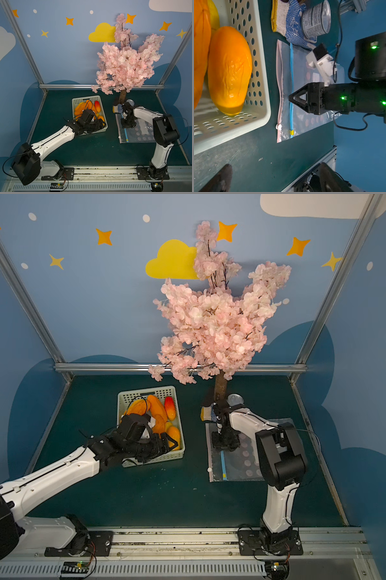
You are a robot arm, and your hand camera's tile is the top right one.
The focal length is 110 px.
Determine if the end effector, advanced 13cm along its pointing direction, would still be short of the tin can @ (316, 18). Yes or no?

Yes.

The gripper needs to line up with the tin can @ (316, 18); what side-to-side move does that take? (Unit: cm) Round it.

Right 11cm.

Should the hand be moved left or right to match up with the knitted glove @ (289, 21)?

Right.

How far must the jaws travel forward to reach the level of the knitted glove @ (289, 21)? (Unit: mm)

~286mm.

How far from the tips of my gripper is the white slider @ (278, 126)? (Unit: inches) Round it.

~8in.

